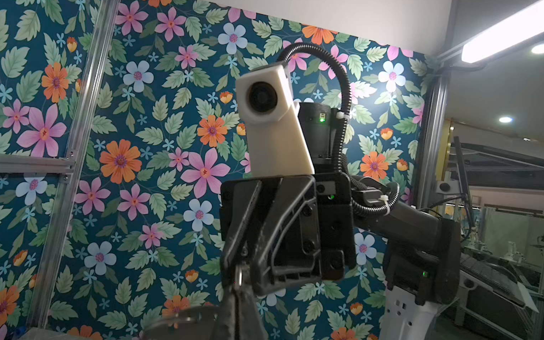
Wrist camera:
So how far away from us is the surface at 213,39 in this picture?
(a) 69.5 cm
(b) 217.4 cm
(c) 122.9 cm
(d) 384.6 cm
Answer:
a
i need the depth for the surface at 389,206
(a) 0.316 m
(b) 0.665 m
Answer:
a
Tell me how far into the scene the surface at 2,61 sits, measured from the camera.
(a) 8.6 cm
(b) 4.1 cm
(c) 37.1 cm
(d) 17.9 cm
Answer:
c
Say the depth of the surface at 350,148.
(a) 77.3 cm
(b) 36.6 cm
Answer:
a
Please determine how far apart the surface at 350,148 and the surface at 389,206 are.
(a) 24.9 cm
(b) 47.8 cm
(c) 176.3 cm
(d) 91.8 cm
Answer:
b
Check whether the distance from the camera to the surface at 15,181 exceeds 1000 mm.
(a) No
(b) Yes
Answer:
a
